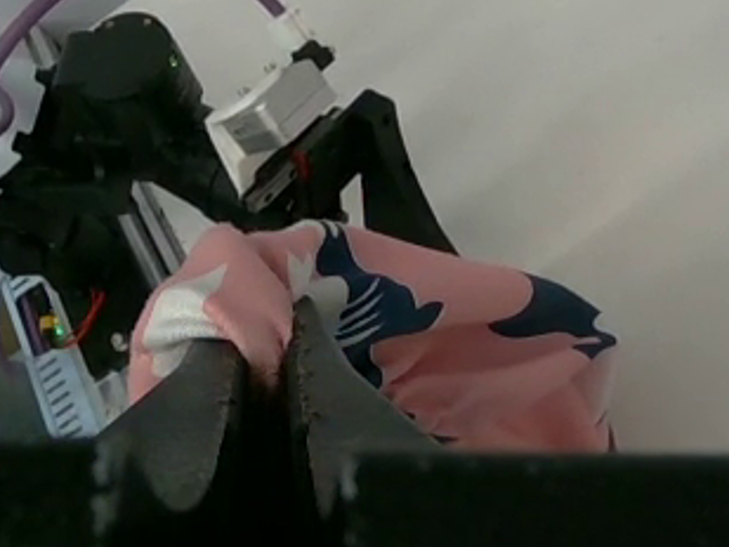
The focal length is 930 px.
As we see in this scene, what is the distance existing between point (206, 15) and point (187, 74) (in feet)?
1.118

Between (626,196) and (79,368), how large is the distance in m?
0.426

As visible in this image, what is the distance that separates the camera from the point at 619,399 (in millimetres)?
568

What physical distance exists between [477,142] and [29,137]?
1.097 ft

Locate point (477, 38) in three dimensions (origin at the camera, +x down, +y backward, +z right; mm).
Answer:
(-193, -692, 93)

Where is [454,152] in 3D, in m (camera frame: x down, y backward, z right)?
(-0.097, -0.663, 0.070)

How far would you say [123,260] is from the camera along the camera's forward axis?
0.662m

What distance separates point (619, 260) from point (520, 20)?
21.7 centimetres

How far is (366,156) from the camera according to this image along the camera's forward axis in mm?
497

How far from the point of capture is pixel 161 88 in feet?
1.471

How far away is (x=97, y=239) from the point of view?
0.632m

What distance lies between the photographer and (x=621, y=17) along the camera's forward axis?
65.6 centimetres

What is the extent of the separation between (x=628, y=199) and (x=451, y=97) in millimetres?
160

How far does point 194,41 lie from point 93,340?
292mm

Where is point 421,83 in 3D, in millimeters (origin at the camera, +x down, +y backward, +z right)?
(-157, -694, 48)

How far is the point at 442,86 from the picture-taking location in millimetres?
687

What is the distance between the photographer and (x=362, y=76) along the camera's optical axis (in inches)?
28.17

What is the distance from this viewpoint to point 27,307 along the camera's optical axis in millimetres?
704
